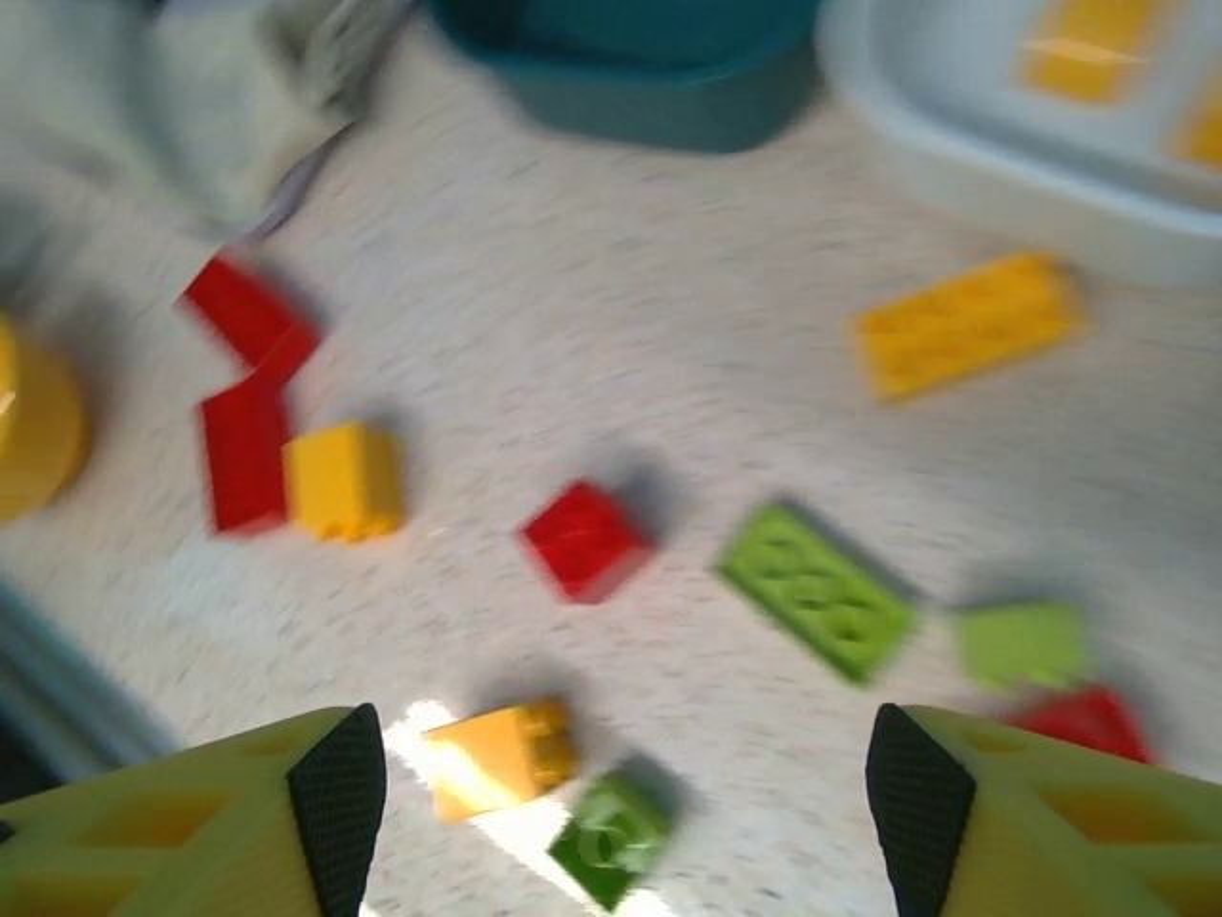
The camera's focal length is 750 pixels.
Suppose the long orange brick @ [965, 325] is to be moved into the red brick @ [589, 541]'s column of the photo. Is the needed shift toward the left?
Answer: Yes
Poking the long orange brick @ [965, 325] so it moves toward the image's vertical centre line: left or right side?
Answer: Right
